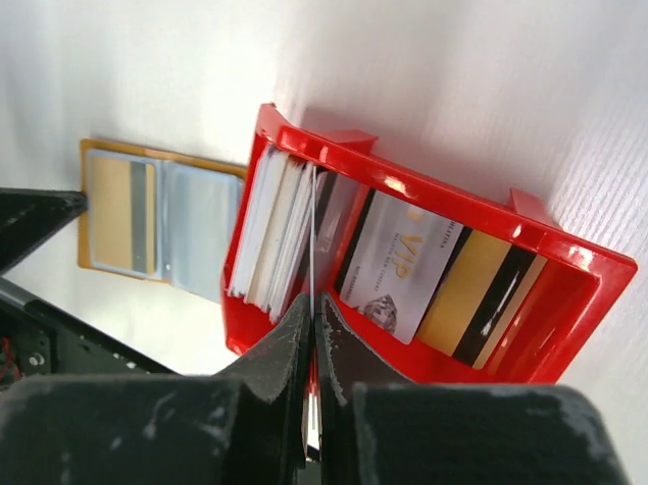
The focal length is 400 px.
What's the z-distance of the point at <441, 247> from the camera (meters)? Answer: 0.211 m.
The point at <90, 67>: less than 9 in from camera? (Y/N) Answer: N
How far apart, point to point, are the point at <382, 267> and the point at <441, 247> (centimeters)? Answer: I'd say 3.7 cm.
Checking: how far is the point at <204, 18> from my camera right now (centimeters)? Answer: Roughly 25.1 cm from the viewpoint.
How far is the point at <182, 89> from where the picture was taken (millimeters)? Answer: The point at <182, 89> sits about 271 mm away.
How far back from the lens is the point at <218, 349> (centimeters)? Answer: Around 32.3 cm.
